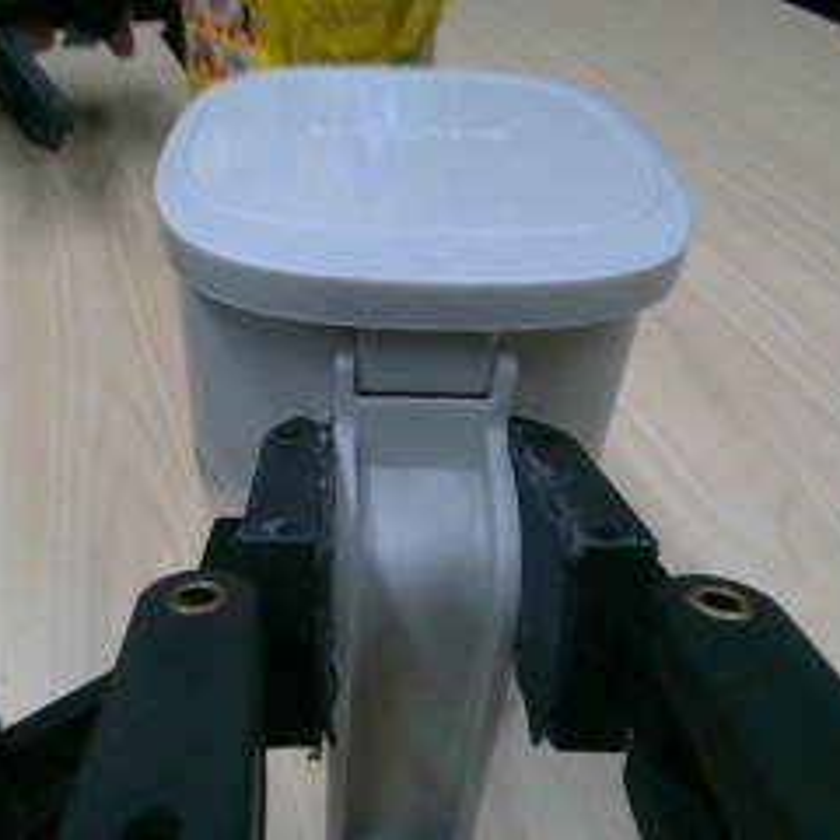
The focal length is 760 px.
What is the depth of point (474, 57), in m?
0.475
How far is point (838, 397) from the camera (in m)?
0.253
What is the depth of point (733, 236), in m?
0.325
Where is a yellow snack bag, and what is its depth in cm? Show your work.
Position in the image: (239, 47)
Endpoints: (187, 45), (432, 45)
Span in the image = 432 - 187 = 245 px
True span ~ 9.2 cm
Distance = focal length * true span / span in the image = 760 * 9.2 / 245 = 28.5 cm
